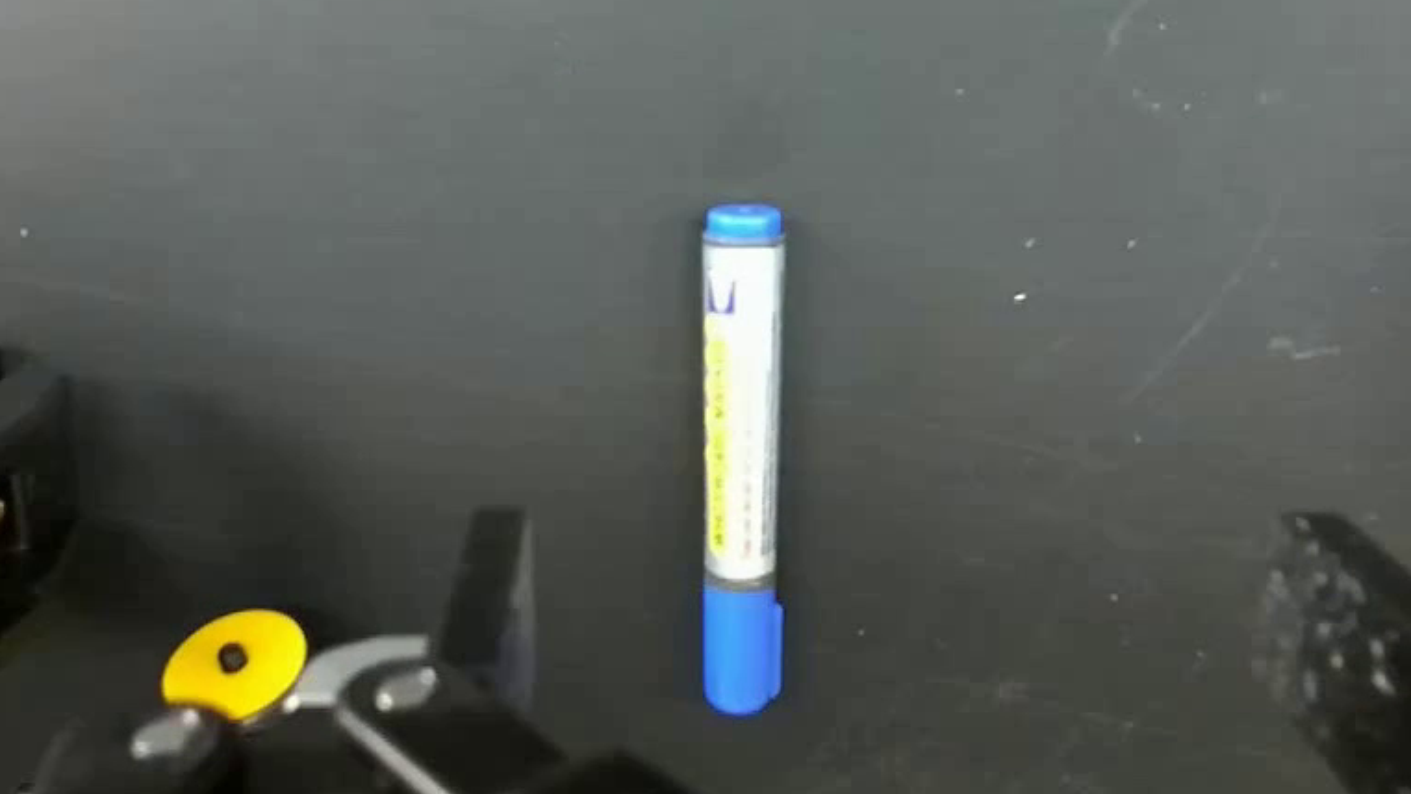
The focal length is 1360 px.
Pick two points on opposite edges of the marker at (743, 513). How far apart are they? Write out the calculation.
Actual span ≈ 12.9 cm
Endpoints: (743, 204), (743, 713)
Apparent span = 713 - 204 = 509 px
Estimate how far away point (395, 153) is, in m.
0.318
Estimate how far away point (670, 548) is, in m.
0.349
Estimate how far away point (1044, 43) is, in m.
0.309
